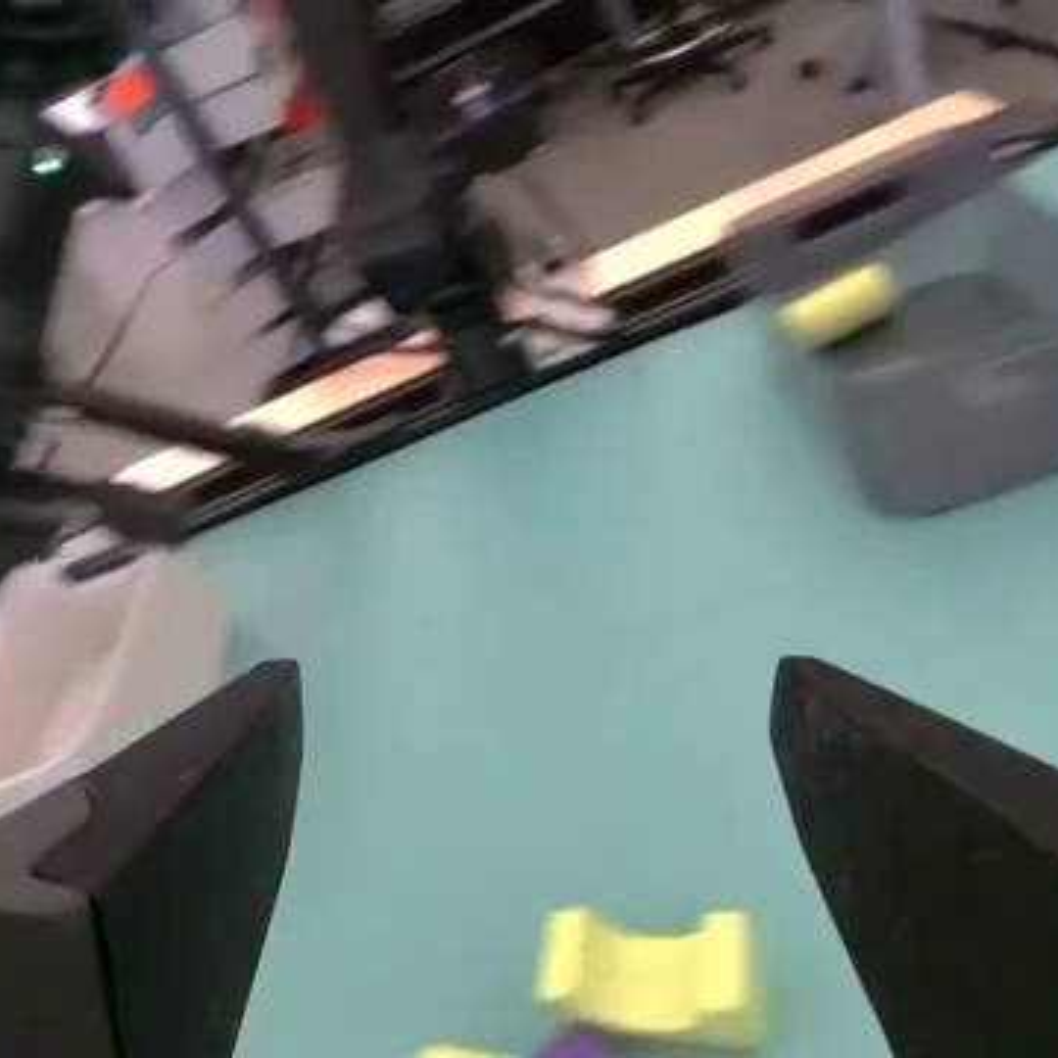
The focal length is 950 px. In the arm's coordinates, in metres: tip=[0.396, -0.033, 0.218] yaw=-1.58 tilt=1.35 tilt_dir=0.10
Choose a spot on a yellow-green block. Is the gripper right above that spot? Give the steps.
Yellow-green block: at (650, 965)
Going straight down, the gripper lands: below the image
Gap right in the image: about -0.037 m
Gap up in the image: about 0.087 m
Image right, in the arm's axes = (cos(yaw), sin(yaw)) = (cos(-1.58), sin(-1.58)) = (-0.009, -1.000)
Image up, in the arm's axes = (-sin(yaw), cos(yaw)) = (1.000, -0.009)
Move = gap right * image right + gap up * image up = -0.037 * (-0.009, -1.000) + 0.087 * (1.000, -0.009) = (0.087, 0.036) m
Goal = tip + move = (0.396, -0.033) + (0.087, 0.036) = (0.483, 0.003) m
Length of the move = sqrt(0.087^2 + 0.036^2) = 0.094 m
Lined up (within 0.02 m)? 0.094 >= 0.02, so no
